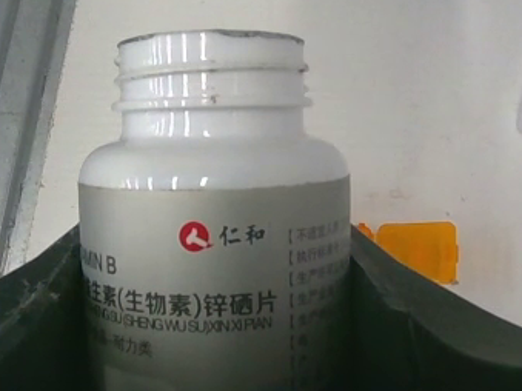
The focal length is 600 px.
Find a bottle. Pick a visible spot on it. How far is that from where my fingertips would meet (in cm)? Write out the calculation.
Where the fingertips would meet: at (219, 227), depth ~ 14.9 cm
Bottle: at (214, 213), depth ~ 9.0 cm
Ahead = object depth - fingertip depth = 9.0 - 14.9 = -5.9 cm
Right of the fingertips ~ 0.0 cm
Down from the fingertips ~ -0.9 cm
Total distance = sqrt(ahead**2 + right**2 + down**2) = sqrt((-5.9)**2 + 0.0**2 + (-0.9)**2) = 6.0 cm
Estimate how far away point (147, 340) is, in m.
0.093
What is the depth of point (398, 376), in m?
0.084
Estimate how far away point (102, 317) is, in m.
0.099
